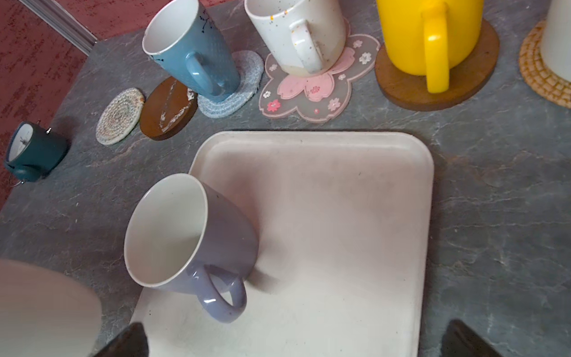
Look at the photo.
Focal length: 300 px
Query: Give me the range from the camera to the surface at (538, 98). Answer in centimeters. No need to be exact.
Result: 24cm
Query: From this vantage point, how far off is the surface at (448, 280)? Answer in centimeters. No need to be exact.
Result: 22cm
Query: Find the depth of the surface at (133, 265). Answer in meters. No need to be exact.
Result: 0.25m
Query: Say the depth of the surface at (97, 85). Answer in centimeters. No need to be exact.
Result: 62cm
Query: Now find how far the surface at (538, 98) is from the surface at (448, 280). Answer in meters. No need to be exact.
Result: 0.16m
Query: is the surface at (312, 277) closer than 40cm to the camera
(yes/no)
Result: yes
